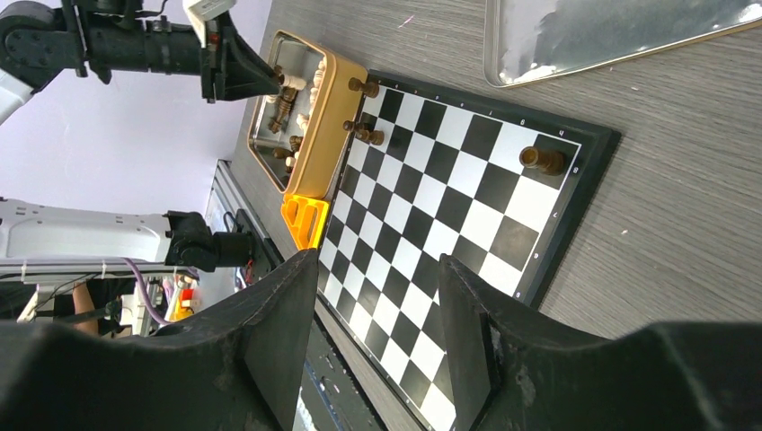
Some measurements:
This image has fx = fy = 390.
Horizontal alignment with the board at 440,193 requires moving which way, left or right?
Right
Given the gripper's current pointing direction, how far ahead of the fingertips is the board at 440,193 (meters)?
Approximately 0.153 m
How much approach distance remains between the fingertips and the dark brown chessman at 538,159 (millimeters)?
Approximately 102 mm
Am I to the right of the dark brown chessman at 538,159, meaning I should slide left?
No
